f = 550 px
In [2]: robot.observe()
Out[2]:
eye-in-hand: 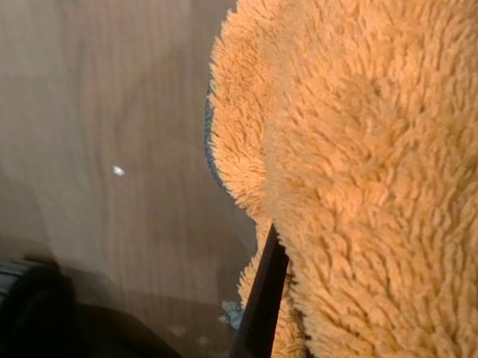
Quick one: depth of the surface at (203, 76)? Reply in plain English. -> Estimated at 0.463 m.
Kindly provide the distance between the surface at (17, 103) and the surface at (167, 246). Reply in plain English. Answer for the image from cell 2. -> Straight line: 0.183 m.
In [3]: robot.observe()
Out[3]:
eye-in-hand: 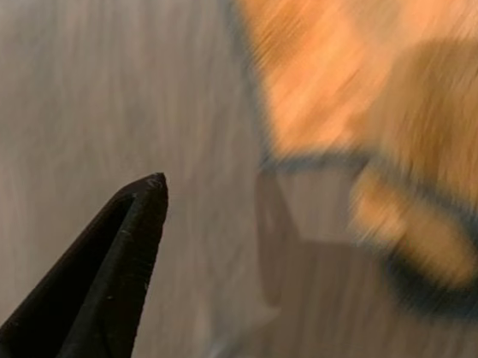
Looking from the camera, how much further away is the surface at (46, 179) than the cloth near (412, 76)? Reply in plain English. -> By about 0.075 m.
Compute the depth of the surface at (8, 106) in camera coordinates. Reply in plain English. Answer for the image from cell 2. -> Maybe 0.521 m.
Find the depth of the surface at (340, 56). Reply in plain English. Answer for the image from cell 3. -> Approximately 0.194 m.
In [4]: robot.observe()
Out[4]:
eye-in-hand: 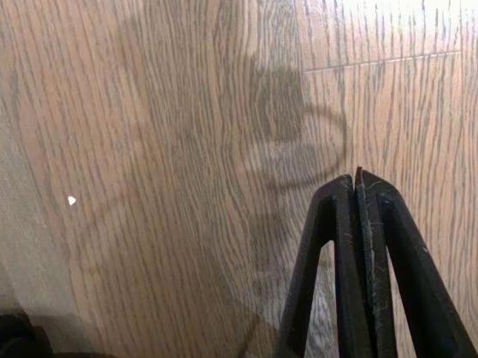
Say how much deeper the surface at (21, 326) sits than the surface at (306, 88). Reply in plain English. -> It's 0.089 m farther away.
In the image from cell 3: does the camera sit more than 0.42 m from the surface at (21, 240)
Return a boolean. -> false
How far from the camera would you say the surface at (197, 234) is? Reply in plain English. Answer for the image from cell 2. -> The camera is 0.534 m from the surface at (197, 234).
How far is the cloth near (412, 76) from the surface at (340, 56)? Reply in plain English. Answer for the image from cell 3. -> Around 0.027 m, point to point.
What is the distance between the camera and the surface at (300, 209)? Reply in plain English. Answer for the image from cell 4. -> Looks like 0.492 m.
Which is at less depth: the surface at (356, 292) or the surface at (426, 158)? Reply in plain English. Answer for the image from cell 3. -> It looks like the surface at (426, 158) is nearer.
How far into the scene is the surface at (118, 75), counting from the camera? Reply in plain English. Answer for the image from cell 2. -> Approximately 0.481 m.
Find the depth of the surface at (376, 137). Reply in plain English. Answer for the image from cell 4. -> About 0.462 m from the camera.
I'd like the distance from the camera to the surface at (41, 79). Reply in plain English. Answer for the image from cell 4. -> Close to 0.483 m.
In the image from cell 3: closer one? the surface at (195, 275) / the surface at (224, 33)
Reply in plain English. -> The closer one is the surface at (224, 33).
